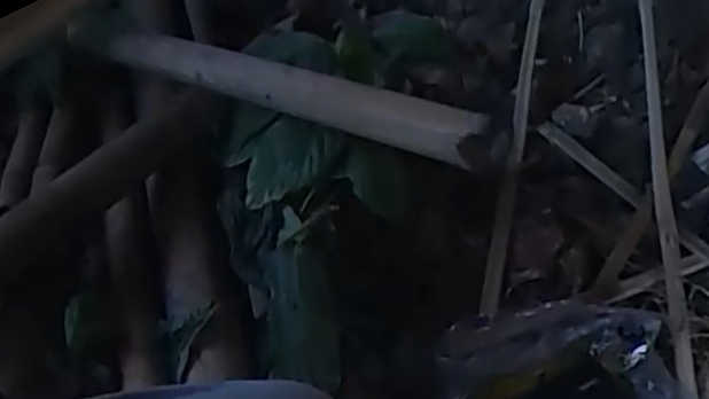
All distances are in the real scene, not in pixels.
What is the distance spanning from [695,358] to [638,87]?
1.523 feet

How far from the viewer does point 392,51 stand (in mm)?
844

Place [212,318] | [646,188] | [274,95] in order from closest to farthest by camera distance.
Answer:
[212,318] → [274,95] → [646,188]

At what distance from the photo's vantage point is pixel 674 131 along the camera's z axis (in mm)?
1100

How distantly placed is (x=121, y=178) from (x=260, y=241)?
0.20 m

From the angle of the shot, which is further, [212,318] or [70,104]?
[70,104]

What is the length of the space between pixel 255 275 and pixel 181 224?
4.93 inches

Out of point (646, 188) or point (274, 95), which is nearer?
point (274, 95)

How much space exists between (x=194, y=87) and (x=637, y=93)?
26.67 inches

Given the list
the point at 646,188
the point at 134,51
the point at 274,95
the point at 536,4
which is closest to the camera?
the point at 274,95

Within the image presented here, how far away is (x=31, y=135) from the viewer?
0.93 meters

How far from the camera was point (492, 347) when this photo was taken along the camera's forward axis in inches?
31.07

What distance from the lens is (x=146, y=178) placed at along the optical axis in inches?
33.41

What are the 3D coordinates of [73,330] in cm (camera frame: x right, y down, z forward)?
(-26.4, 12.4, 68.7)

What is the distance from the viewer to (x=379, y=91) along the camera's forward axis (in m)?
0.74

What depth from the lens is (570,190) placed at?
1.02 m

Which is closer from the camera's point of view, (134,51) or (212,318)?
(212,318)

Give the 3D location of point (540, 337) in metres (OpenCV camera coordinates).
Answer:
(0.205, 0.152, 0.802)

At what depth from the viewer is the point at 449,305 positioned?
80.7cm

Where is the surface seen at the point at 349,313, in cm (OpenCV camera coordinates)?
(-0.5, 11.6, 74.2)

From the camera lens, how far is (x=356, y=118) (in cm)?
73.8

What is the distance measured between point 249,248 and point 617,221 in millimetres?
528

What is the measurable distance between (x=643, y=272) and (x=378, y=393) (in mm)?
375
